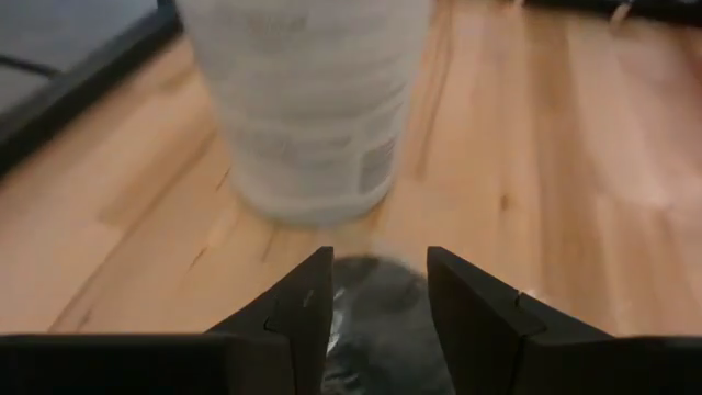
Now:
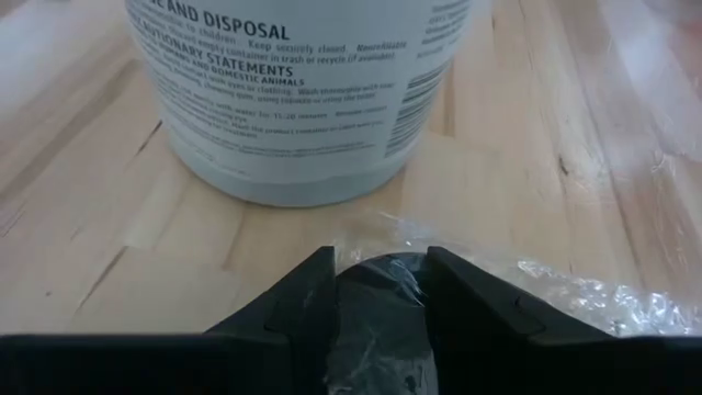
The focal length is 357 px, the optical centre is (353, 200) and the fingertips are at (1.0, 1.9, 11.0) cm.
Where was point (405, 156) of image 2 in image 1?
[376, 194]
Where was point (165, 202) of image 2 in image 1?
[229, 221]
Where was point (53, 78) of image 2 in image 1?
[169, 143]
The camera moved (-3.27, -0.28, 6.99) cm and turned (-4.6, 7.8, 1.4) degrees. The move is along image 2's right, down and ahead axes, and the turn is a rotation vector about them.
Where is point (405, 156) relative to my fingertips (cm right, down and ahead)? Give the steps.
Same point in image 1: (376, 194)
Lens distortion: small
Corrected for the turn = (376, 194) rotated by (4.6, -7.8, -1.4) degrees = (327, 165)
Shift in x = 327 − 405 = -78 px
Pixels from centre = 327 − 353 = -26 px
Depth = (focal length × move right − pixels from centre × move ahead) ÷ shift = (357 × (-3.27) − (-26) × 6.99) ÷ (-78) = (-1167.39 − (-181.74)) ÷ (-78) = -985.65 ÷ (-78) = 12.6 cm
Right of the camera = (x − centre x) × depth ÷ focal length = (405 − 353) × 12.6 ÷ 357 = 1.8 cm
Down from the camera = (y − centre y) × depth ÷ focal length = (156 − 200) × 12.6 ÷ 357 = -1.6 cm
Offset = (right, down, depth) − fingertips = (1.8, -1.6, 12.6) − (1.0, 1.9, 11.0) = (0.8, -3.5, 1.6) cm
Between the fingers? no
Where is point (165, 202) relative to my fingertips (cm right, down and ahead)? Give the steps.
Same point in image 1: (229, 221)
Lens distortion: small
Corrected for the turn = (229, 221) rotated by (4.6, -7.8, -1.4) degrees = (172, 196)
Shift in x = 172 − 165 = 7 px, too small to triangulate
Depth ≈ 12.1 cm
Right of the camera = (x − centre x) × depth ÷ focal length = (165 − 353) × 12.1 ÷ 357 = -6.4 cm
Down from the camera = (y − centre y) × depth ÷ focal length = (202 − 200) × 12.1 ÷ 357 = 0.1 cm
Offset = (right, down, depth) − fingertips = (-6.4, 0.1, 12.1) − (1.0, 1.9, 11.0) = (-7.4, -1.8, 1.1) cm
Between the fingers? no
